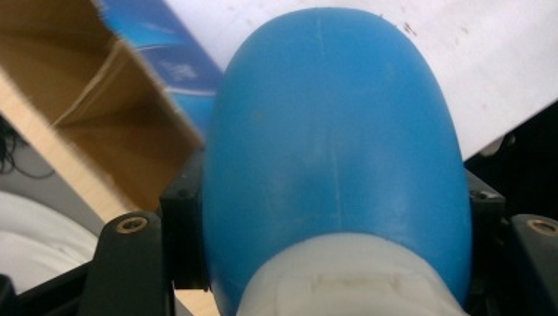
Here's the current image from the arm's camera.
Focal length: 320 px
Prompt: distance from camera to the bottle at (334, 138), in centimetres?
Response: 6.8 centimetres

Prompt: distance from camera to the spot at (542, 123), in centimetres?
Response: 48.3 centimetres

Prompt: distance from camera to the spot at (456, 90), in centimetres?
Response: 35.1 centimetres

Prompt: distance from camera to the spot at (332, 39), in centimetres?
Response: 7.8 centimetres

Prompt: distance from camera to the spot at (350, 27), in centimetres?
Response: 8.1 centimetres

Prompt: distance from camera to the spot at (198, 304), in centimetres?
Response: 50.5 centimetres

